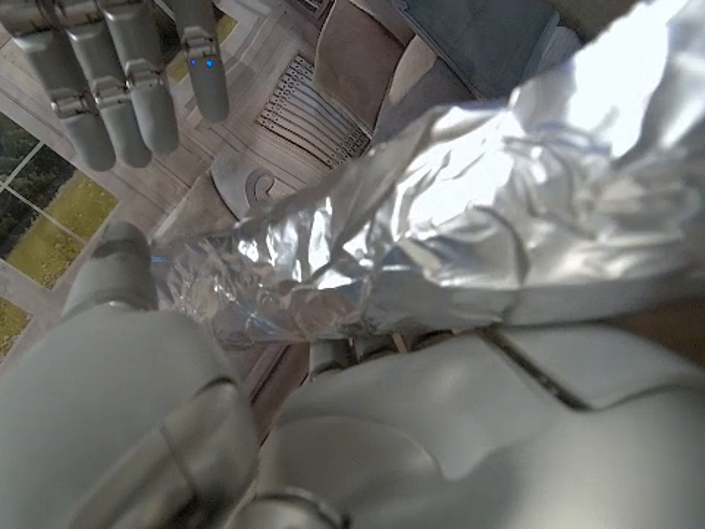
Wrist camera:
**Question:** Estimate the camera's range to the surface at 169,71.
**Answer:** 0.506m

**Question:** What's the distance to the surface at 65,263 from the camera position?
**Answer:** 0.433m

**Question:** I'm wondering how far the surface at 169,71 is from the surface at 175,213.
**Answer:** 0.213m

**Question:** How much is the distance from the surface at 514,52 to the surface at 140,113?
**Answer:** 0.687m

**Question:** Which is the more faraway one, the surface at 175,213 or the surface at 257,53?
**Answer:** the surface at 257,53

**Question:** how far away is the surface at 140,113 from the camera in this shot
**Answer:** 0.130m

**Question:** Determine the distance from the surface at 65,263 to the surface at 257,53.
**Answer:** 0.439m

**Question:** which is deeper the surface at 38,94 or the surface at 514,52
**Answer:** the surface at 514,52

